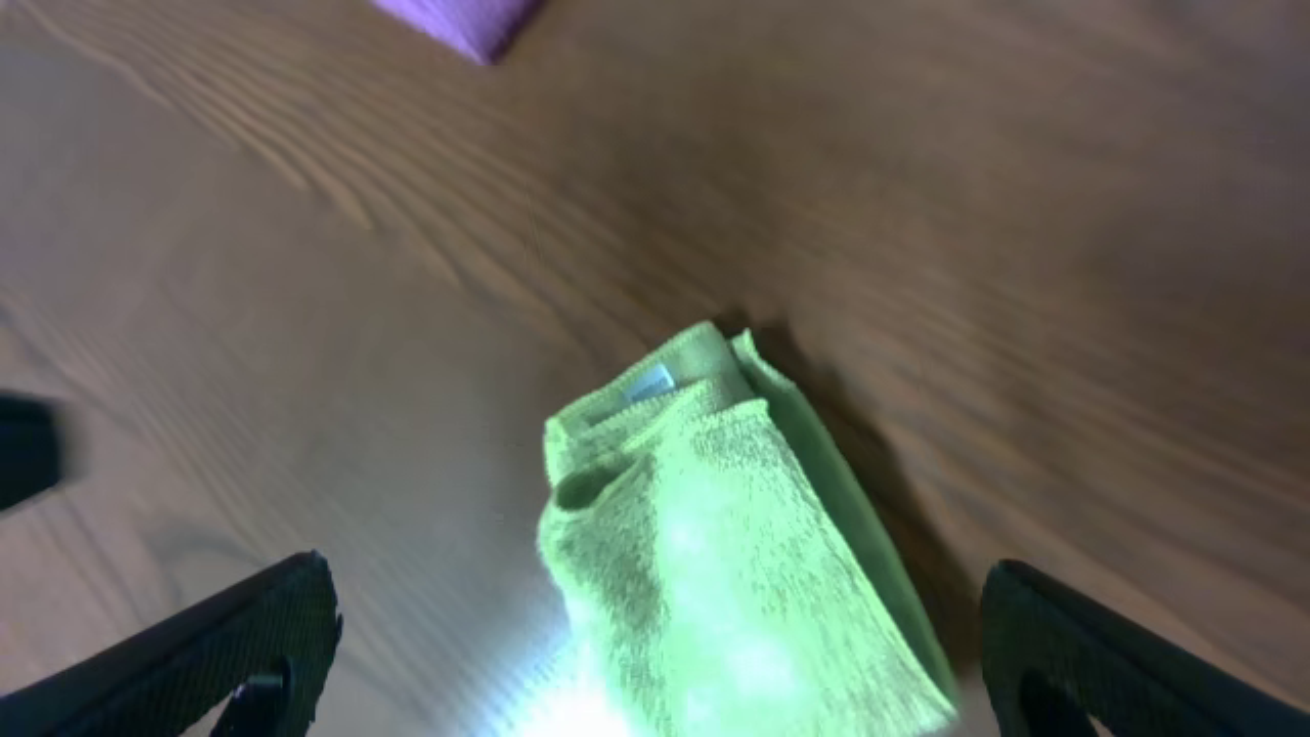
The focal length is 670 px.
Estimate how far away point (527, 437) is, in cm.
31.0
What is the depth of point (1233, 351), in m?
0.227
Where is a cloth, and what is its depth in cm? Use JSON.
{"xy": [748, 617], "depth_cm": 22.1}
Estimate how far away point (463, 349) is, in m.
0.332
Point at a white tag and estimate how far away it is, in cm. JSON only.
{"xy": [651, 381], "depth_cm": 27.3}
